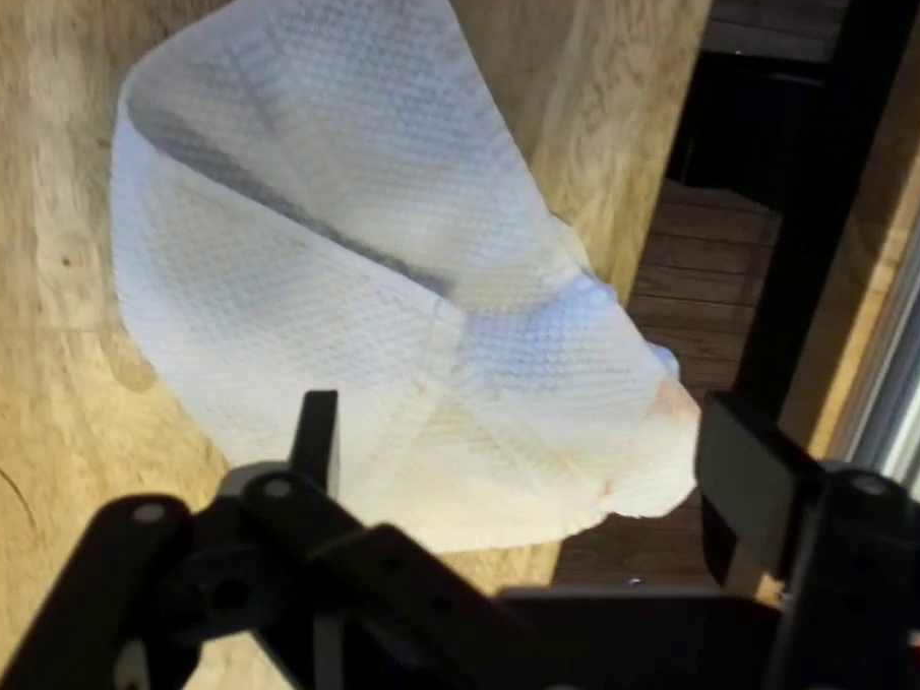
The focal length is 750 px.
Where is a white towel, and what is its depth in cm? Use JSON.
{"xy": [298, 294], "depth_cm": 26.8}
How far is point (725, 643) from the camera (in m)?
0.087
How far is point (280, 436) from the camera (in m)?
0.292
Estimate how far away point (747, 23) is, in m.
1.104
